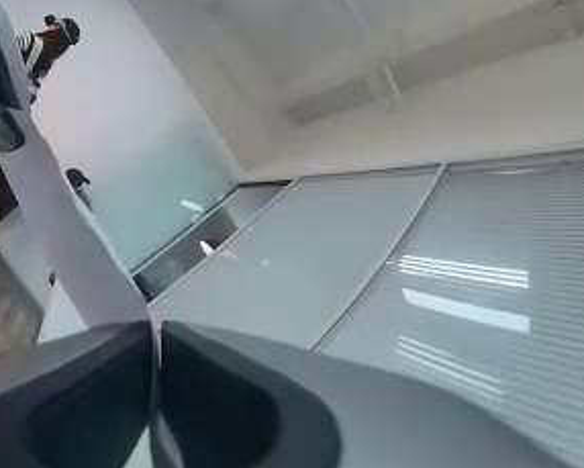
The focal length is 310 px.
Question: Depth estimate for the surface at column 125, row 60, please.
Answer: 2151 mm

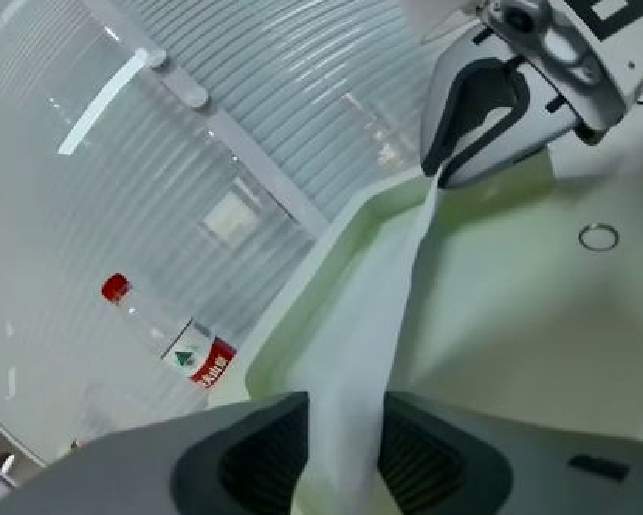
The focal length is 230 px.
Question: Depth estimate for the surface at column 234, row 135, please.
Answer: 287 mm

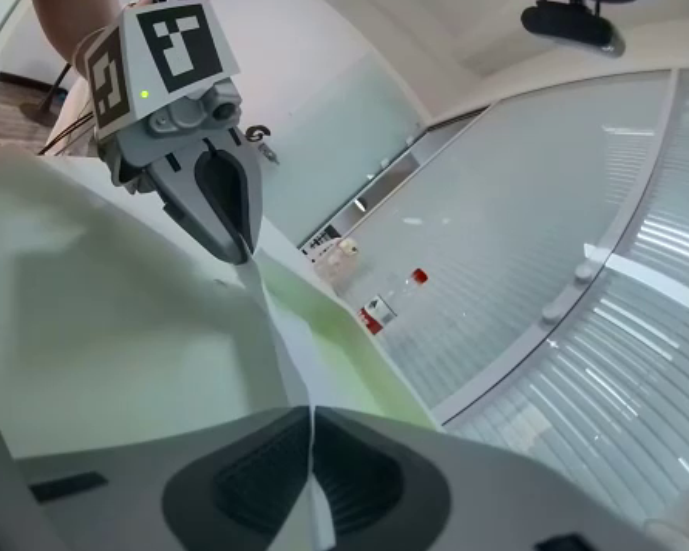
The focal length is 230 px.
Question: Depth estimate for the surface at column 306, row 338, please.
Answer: 317 mm

